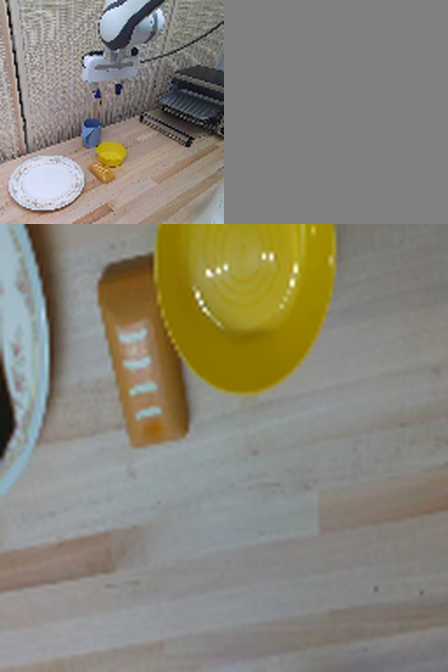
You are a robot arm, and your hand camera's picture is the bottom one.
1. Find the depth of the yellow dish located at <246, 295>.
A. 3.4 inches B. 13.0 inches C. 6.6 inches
B
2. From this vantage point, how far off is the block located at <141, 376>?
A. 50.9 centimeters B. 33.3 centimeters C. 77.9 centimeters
B
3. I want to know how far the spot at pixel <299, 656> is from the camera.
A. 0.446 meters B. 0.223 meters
A
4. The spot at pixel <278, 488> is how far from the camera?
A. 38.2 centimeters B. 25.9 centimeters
A
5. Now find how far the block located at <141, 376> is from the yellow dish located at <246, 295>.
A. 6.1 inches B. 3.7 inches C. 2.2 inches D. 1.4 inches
B
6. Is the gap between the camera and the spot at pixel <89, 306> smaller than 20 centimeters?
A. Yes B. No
B
